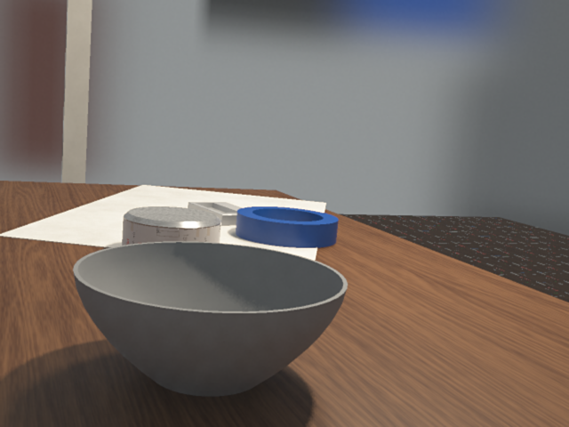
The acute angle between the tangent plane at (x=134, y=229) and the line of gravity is 0 degrees.
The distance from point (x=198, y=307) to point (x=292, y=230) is 28 centimeters.
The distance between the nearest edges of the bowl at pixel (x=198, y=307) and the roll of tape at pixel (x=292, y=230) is 25 centimeters.
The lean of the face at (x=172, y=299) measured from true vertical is 40 degrees.
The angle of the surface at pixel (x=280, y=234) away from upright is 0 degrees.
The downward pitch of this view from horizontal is 9 degrees.
